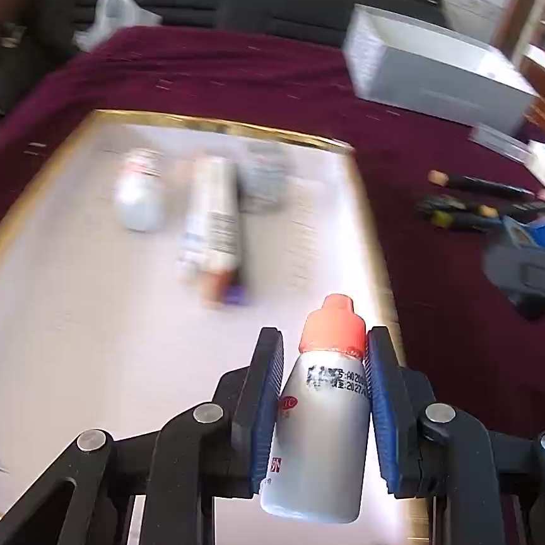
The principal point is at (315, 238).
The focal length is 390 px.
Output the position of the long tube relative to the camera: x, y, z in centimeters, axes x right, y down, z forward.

(-6.7, -1.4, 23.2)

